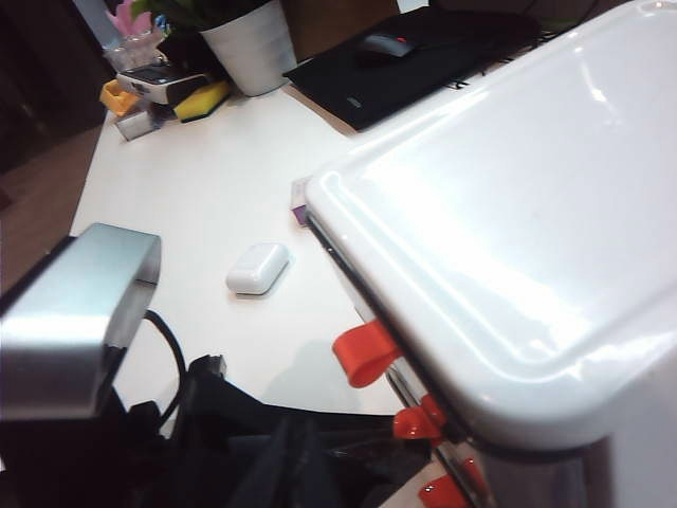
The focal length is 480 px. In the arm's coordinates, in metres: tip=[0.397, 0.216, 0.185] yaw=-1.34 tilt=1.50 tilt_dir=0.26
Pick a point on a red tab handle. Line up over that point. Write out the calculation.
Red tab handle: pixel (365, 349)
Where the gripper would land: (299, 439)
Offset right in the image ≈ 0.007 m
Offset up in the image ≈ 0.043 m
Image right, in the arm's axes = (cos(yaw), sin(yaw)) = (cos(-1.34), sin(-1.34)) = (0.229, -0.973)
Image up, in the arm's axes = (-sin(yaw), cos(yaw)) = (0.973, 0.229)
Move = offset right · image right + offset up · image up = 0.007 · (0.229, -0.973) + 0.043 · (0.973, 0.229) = (0.043, 0.003) m
New position = tip + move = (0.397, 0.216) + (0.043, 0.003) = (0.440, 0.219) m
Length of the move = √(0.043² + 0.003²) = 0.043 m
Lined up already (within 0.02 m)? 0.043 ≥ 0.02, so no
